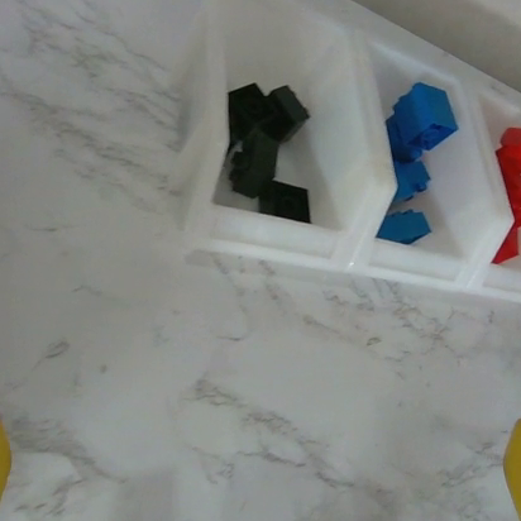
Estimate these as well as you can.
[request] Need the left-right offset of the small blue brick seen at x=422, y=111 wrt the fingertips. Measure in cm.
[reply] 12.8 centimetres right
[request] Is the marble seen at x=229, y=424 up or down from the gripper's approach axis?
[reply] down
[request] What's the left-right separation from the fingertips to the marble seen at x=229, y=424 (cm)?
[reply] 1.7 centimetres left
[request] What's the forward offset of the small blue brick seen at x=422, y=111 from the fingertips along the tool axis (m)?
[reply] 0.339 metres
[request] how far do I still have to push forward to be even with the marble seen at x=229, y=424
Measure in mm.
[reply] 149 millimetres
